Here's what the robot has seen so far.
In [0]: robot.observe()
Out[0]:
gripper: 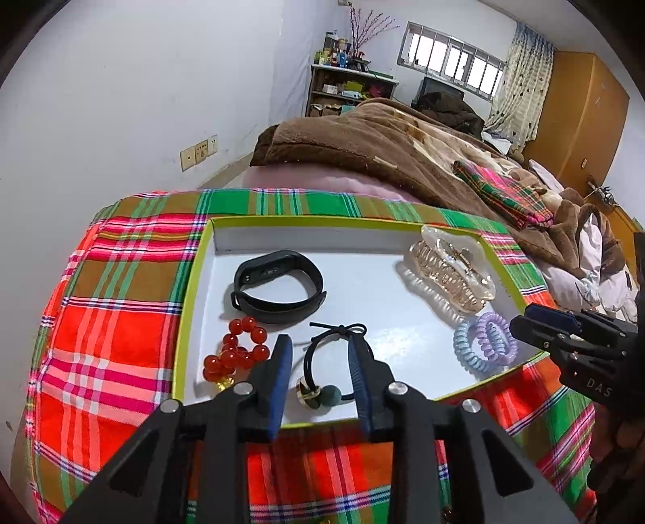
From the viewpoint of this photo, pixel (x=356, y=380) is 4 inches away.
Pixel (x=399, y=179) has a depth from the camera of 14 inches.
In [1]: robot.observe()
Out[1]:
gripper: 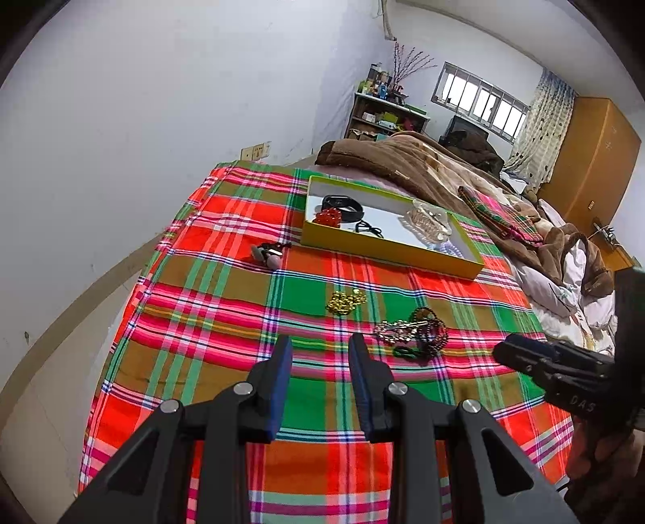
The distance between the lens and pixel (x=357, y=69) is 63 inches.
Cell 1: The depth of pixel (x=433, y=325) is 10 inches.
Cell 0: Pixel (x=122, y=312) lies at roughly 6 inches from the camera.
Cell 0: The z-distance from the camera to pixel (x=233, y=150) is 45 inches.
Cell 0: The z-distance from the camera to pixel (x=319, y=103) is 72 inches.
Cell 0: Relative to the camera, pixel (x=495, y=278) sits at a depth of 8 inches.
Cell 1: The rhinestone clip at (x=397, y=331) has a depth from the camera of 9 inches.
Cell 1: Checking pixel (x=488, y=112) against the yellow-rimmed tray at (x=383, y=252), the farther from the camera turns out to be pixel (x=488, y=112).
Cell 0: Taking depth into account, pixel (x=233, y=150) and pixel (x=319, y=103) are 47 inches apart.
